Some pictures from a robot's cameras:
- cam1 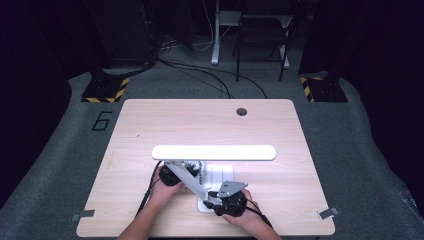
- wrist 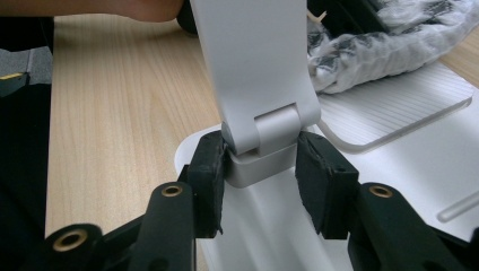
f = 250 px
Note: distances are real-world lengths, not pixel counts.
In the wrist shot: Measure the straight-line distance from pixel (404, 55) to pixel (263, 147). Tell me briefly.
Straight line: 0.093 m.
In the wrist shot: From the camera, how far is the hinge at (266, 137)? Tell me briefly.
That's 0.081 m.
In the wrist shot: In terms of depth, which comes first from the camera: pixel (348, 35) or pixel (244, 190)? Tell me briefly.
Pixel (244, 190) is the nearer one.
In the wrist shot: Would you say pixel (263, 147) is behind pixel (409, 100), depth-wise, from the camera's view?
no
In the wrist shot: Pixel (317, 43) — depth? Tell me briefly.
Estimated at 0.126 m.
